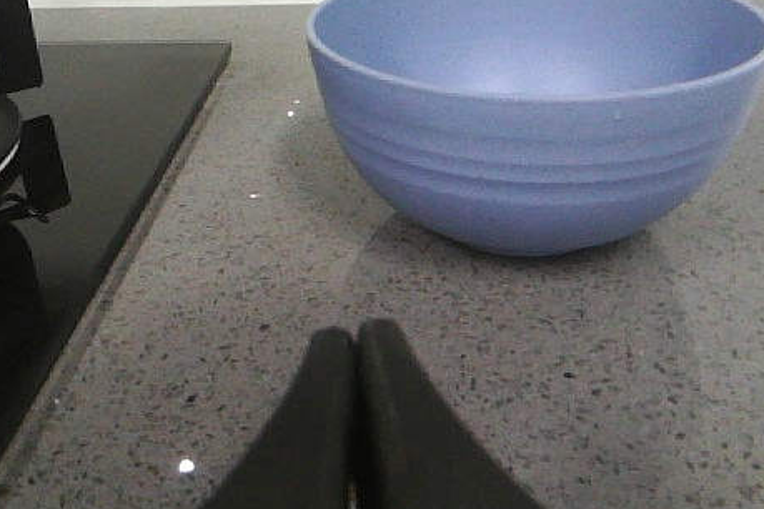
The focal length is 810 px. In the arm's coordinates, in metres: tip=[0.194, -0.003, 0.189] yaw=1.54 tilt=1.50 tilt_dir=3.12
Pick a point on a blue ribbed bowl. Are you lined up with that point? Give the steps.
Blue ribbed bowl: at (546, 100)
Spot straight below the gripper: below the picture
Error right in the picture ≈ 0.048 m
Error up in the picture ≈ 0.100 m
Picture right, in the arm's axes = (cos(yaw), sin(yaw)) = (cos(1.54), sin(1.54)) = (0.031, 1.000)
Picture up, in the arm's axes = (-sin(yaw), cos(yaw)) = (-1.000, 0.031)
Move = error right · picture right + error up · picture up = 0.048 · (0.031, 1.000) + 0.100 · (-1.000, 0.031) = (-0.099, 0.051) m
New position = tip + move = (0.194, -0.003) + (-0.099, 0.051) = (0.095, 0.048) m
Distance to move = √((-0.099)² + 0.051²) = 0.111 m
Lined up (within 0.02 m)? 0.111 ≥ 0.02, so no
